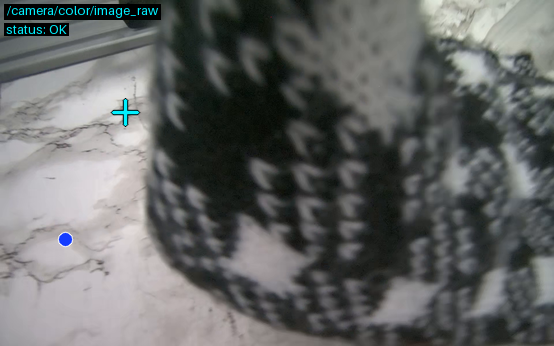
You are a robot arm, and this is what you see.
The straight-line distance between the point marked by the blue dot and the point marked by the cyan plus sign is 0.117 m.
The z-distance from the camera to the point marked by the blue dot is 0.167 m.
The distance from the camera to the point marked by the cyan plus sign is 0.194 m.
